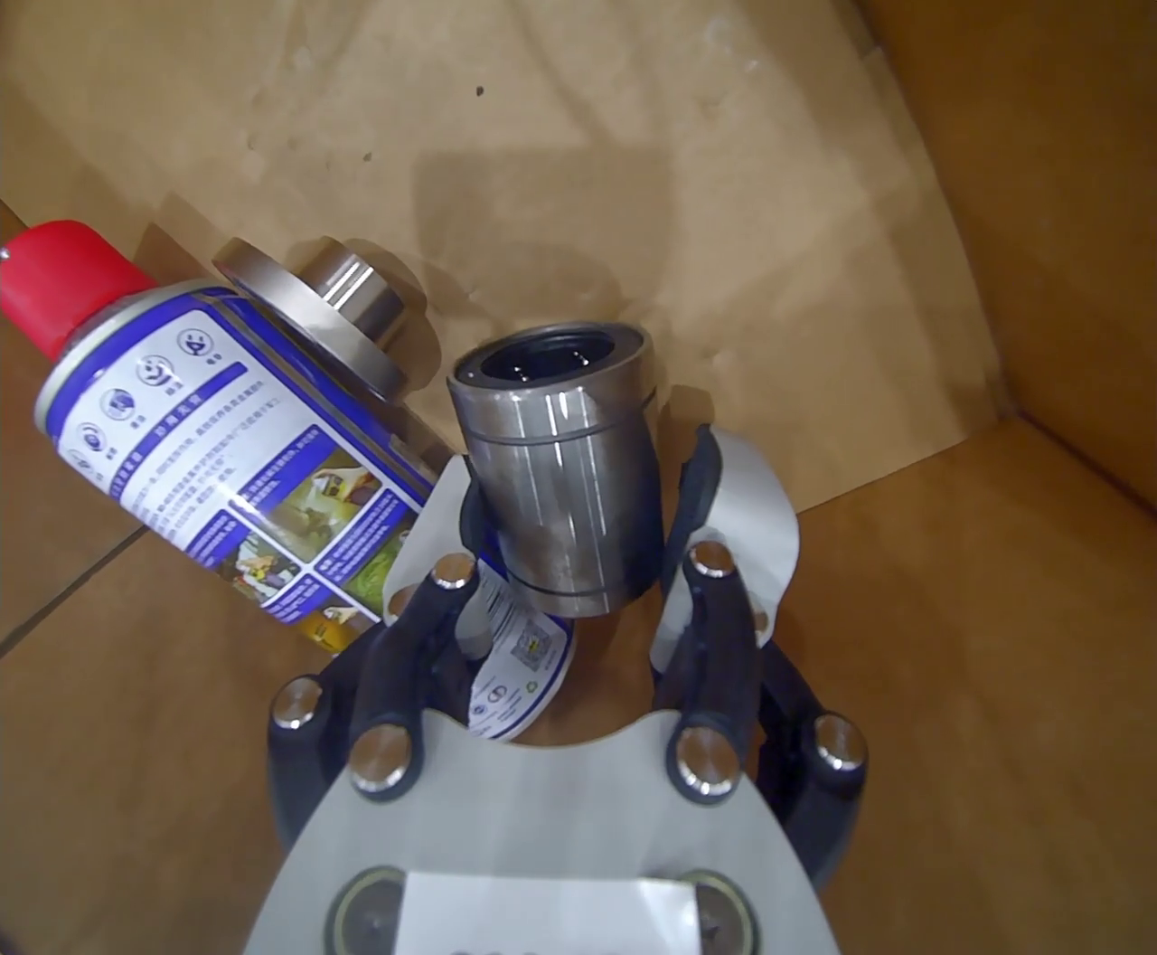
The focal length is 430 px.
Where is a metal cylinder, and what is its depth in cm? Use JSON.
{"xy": [556, 406], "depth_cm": 8.3}
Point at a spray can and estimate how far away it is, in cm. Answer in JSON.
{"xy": [178, 399], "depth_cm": 9.4}
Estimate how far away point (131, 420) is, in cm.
9.1
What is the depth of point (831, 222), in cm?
10.5
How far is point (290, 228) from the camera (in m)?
0.12
